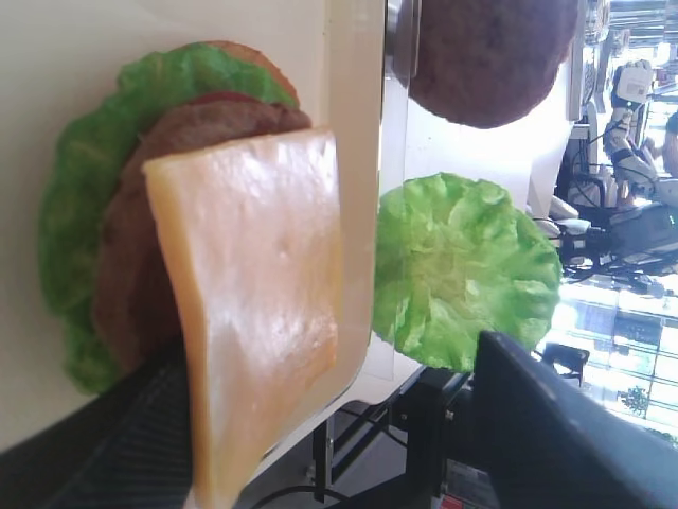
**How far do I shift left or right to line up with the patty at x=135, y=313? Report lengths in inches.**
1.9 inches to the left

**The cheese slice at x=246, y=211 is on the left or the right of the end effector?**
left

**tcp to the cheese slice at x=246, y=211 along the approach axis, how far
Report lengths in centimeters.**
0.6 centimeters

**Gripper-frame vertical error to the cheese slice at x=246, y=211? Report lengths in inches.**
1.3 inches up

